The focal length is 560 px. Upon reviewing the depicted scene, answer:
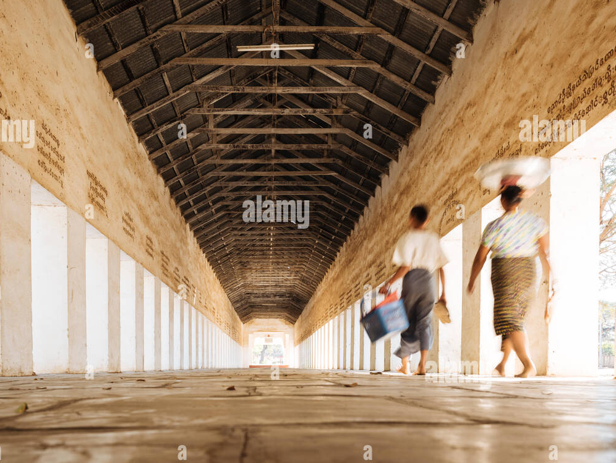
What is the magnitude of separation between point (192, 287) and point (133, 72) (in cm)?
1217

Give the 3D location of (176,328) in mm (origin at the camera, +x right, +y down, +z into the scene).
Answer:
(-4415, 3260, 18661)

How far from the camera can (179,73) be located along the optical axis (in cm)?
1195

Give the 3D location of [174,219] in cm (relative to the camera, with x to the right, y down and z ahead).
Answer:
(-426, -37, 1773)

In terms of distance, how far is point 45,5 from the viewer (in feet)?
24.1

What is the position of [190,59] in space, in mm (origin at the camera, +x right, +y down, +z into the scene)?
(-2307, -3375, 11023)

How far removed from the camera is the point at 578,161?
695 cm

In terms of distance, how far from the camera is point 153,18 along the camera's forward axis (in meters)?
9.73

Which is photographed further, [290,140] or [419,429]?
[290,140]

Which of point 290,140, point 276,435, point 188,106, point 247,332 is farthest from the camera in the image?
point 247,332

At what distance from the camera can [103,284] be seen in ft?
34.3

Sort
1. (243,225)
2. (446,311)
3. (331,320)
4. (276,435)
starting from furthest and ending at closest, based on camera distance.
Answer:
(331,320) > (243,225) > (446,311) > (276,435)

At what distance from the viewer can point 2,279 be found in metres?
6.06

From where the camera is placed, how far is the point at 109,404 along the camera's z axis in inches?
90.2

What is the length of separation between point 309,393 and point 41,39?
20.9ft

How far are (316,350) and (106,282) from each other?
28.2 m

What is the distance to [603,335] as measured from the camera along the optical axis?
120ft

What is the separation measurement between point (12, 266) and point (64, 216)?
1866 millimetres

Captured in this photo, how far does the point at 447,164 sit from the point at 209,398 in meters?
8.58

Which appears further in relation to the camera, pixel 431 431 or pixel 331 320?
pixel 331 320

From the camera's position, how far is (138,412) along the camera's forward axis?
1.96m

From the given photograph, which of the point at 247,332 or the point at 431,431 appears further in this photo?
the point at 247,332

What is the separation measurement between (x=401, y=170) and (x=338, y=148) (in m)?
1.91
